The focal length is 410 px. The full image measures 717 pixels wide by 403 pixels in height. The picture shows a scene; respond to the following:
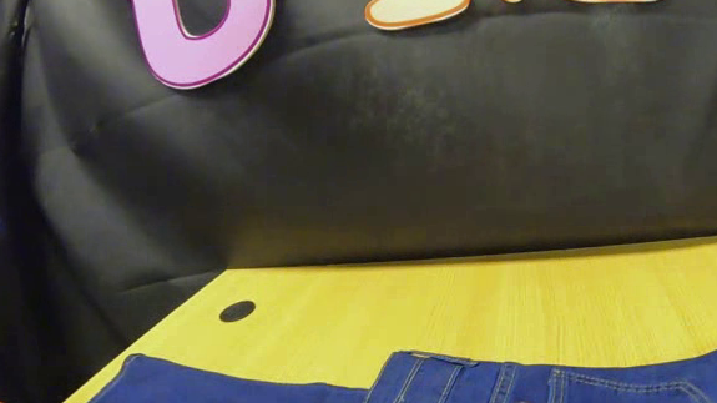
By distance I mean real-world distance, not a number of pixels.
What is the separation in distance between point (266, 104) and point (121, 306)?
71.3 cm

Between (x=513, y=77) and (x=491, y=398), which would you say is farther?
(x=513, y=77)

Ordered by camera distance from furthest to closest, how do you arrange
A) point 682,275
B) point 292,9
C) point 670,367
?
1. point 292,9
2. point 682,275
3. point 670,367

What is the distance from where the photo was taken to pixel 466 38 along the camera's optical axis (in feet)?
1.350

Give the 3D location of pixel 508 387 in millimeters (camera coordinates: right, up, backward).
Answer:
(108, -153, -247)

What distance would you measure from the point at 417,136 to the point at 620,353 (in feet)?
1.159

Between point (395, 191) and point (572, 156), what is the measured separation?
9.06 inches

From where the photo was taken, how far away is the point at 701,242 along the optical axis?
0.381 meters

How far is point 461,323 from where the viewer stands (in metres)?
0.391

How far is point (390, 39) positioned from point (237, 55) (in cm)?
20.6

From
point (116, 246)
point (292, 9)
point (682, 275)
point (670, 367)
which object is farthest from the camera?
point (116, 246)

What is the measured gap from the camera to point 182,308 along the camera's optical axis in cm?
60.4

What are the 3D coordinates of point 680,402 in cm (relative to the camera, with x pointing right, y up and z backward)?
(21.2, -14.7, -16.7)

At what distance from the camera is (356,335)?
421 mm

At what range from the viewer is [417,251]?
1.813 feet

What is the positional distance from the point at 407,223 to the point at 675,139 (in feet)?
1.233

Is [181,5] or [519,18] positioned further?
[181,5]

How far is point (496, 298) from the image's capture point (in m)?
0.418

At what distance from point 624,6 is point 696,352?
0.423 m

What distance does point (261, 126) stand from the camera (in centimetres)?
53.3

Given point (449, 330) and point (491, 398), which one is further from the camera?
point (449, 330)

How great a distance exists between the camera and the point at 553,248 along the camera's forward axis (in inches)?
18.94

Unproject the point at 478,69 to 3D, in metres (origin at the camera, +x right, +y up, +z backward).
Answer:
(0.132, 0.176, -0.421)
